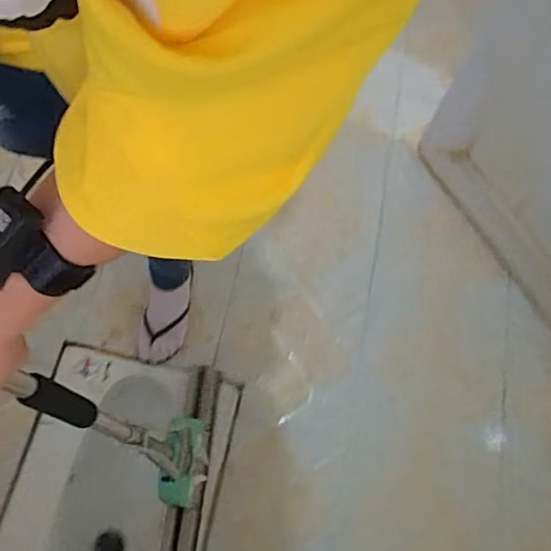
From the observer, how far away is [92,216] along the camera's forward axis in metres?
0.329

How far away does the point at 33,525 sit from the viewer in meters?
1.029

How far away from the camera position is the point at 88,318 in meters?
1.152

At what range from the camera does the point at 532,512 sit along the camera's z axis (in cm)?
111.1

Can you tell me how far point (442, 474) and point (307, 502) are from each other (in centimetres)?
26.7

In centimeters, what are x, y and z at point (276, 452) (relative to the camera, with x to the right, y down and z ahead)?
(-0.6, 34.9, 113.3)

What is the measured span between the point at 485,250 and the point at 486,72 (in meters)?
0.402

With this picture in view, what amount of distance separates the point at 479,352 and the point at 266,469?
51.5 cm

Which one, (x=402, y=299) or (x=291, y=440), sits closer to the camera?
(x=291, y=440)

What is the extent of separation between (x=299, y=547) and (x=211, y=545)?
0.554 ft

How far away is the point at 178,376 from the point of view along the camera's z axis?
3.784ft

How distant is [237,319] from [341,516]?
427 millimetres

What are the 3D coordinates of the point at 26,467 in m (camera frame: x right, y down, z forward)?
(-0.492, 0.375, 1.060)

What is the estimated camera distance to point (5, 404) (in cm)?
107.4

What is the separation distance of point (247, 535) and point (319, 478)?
176 mm

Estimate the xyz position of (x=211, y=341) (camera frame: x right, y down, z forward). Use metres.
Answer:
(-0.144, 0.137, 1.182)

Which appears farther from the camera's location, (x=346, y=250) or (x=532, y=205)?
(x=346, y=250)

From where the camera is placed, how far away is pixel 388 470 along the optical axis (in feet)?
3.700

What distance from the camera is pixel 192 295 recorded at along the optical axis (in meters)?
1.195

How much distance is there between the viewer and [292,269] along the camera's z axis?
49.16 inches
